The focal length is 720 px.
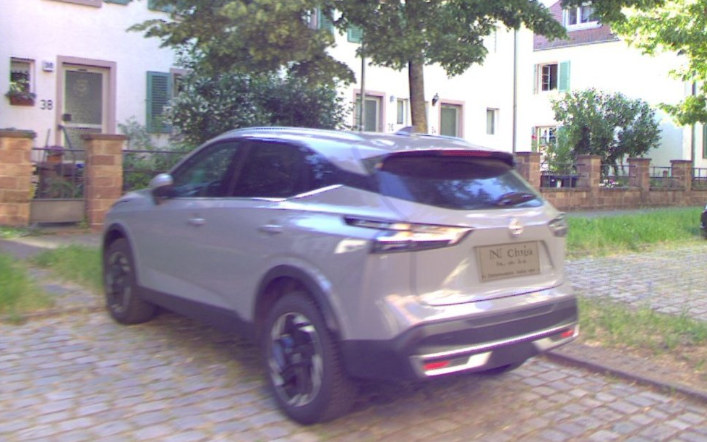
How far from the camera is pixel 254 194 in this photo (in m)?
4.57

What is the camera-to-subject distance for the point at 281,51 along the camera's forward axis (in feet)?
28.2

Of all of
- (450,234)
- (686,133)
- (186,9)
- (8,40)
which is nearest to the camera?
(450,234)

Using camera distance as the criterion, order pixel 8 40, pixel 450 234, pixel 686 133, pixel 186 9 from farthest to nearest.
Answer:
pixel 686 133
pixel 8 40
pixel 186 9
pixel 450 234

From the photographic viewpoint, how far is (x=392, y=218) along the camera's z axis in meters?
3.73

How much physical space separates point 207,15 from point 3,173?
12.9 ft

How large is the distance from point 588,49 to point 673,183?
817cm

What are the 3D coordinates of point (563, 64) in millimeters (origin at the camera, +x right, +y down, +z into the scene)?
(9348, -6714, 31550)

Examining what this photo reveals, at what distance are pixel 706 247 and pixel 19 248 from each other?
424 inches

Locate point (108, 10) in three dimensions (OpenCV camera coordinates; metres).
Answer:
(-5.36, -4.44, 15.44)

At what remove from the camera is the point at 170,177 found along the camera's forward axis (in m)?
5.41

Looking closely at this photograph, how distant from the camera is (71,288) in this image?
6919mm

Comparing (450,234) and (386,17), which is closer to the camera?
(450,234)

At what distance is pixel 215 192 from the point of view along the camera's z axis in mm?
4971

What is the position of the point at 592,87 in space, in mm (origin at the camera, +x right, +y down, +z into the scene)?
(10265, -5549, 30516)

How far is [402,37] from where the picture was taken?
887 centimetres

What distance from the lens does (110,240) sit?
252 inches

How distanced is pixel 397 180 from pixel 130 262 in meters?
2.94

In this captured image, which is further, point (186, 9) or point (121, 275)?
point (186, 9)

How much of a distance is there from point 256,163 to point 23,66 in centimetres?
1204

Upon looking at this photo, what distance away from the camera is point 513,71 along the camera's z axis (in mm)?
24503

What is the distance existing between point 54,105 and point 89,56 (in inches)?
50.3
